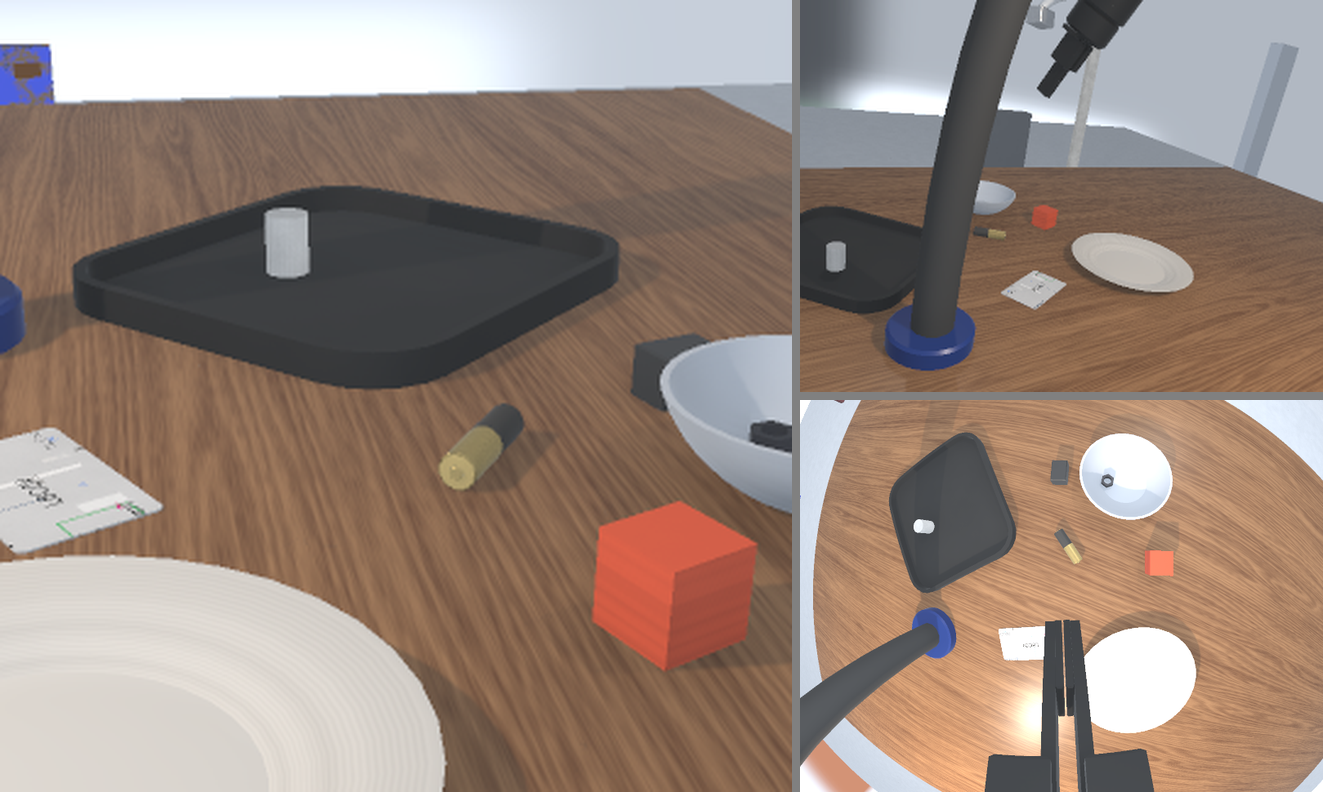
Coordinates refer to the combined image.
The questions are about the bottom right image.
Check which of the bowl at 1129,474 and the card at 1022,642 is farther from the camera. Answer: card
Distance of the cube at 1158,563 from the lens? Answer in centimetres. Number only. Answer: 28.0
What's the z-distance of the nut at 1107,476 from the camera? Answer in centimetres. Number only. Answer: 28.9
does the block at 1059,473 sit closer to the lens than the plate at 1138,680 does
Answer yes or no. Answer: Yes.
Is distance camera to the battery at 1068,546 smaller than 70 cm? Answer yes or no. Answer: Yes.
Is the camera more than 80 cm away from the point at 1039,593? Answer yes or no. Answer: No.
